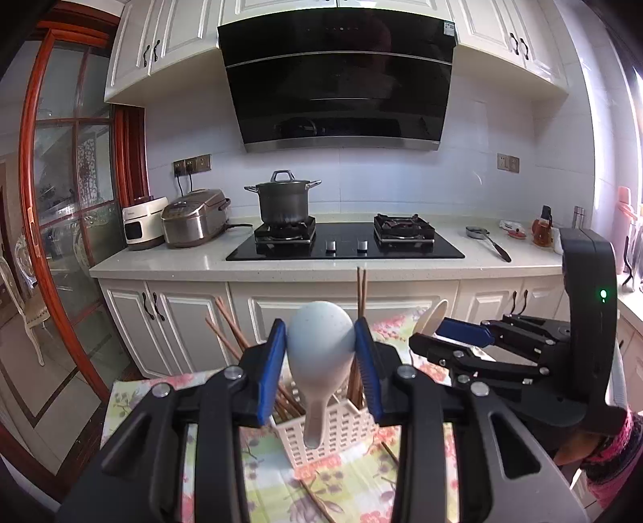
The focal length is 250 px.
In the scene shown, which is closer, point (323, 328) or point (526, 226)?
point (323, 328)

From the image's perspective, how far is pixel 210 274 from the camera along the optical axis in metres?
0.728

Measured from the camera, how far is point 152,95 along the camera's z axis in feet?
3.211

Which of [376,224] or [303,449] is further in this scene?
[376,224]

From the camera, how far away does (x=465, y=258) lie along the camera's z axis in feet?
2.366

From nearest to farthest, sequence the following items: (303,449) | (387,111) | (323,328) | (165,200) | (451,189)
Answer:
(323,328) < (303,449) < (387,111) < (165,200) < (451,189)

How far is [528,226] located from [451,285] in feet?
3.201

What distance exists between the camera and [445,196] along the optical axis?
1144 millimetres

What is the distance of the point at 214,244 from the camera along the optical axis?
3.144 ft

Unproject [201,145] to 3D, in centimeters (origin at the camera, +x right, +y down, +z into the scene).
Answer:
(-64.5, -64.9, 112.2)

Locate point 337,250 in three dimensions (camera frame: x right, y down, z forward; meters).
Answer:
(0.056, -0.047, 0.812)

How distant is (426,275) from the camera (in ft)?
2.206

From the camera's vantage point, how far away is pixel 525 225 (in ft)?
3.612

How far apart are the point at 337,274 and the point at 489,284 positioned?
0.526 meters

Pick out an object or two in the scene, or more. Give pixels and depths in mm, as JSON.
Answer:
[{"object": "basket", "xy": [333, 434], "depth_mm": 257}, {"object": "pale blue-grey spoon", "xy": [319, 342], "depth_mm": 107}]

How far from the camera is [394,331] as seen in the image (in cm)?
56.5

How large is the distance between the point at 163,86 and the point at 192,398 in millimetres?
1680

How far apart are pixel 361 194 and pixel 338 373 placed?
3.813 feet
